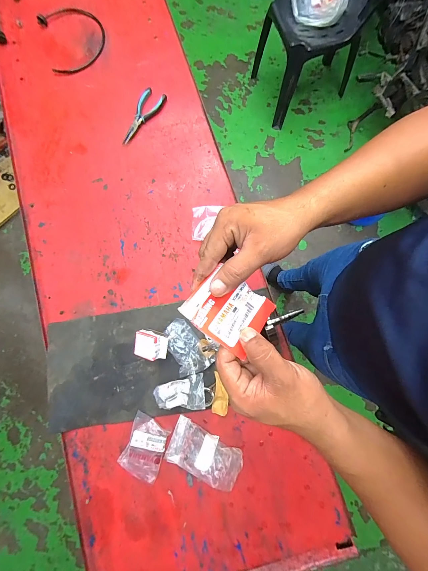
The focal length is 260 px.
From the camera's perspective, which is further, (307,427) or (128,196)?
(128,196)

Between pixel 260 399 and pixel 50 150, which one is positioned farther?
pixel 50 150

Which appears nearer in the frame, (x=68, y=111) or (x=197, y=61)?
(x=68, y=111)

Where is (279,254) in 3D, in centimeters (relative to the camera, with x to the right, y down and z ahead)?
(6.5, -3.1, 25.9)

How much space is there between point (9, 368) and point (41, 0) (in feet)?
4.982

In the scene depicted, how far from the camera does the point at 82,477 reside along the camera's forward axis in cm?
61.2

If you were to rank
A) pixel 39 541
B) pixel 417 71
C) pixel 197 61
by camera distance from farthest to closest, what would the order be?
pixel 197 61, pixel 39 541, pixel 417 71

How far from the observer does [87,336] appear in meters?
0.658

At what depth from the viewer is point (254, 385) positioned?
10.01 inches

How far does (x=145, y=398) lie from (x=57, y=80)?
38.75 inches

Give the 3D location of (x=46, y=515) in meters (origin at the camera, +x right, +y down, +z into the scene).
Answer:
(-0.766, 1.044, 1.198)

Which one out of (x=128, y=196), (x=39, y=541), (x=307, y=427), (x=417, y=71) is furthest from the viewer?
(x=39, y=541)

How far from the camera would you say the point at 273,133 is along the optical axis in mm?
1466

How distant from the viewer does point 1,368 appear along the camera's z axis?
127.5 cm

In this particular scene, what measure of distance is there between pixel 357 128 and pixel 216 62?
94.5 centimetres

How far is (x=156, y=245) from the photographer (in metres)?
0.697

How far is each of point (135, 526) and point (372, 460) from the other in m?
0.601

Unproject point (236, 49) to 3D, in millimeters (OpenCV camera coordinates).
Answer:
(141, -1473, 1541)

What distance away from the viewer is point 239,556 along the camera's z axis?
589 millimetres

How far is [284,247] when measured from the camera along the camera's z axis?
25.7 centimetres

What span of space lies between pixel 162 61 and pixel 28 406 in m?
1.573

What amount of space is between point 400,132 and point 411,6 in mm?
1332

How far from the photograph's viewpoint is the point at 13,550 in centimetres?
116.5
